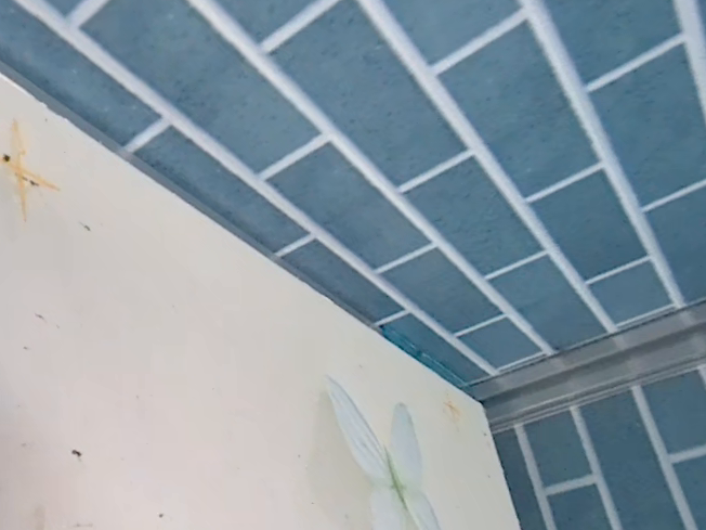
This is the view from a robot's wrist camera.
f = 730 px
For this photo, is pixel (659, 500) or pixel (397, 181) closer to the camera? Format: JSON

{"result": "pixel (397, 181)"}

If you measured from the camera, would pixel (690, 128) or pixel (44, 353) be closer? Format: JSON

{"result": "pixel (44, 353)"}

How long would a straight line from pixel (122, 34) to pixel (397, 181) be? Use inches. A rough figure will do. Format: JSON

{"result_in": 7}

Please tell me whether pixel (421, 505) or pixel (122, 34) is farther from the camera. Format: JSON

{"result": "pixel (421, 505)"}

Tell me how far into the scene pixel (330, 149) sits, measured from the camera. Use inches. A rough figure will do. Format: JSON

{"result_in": 15}

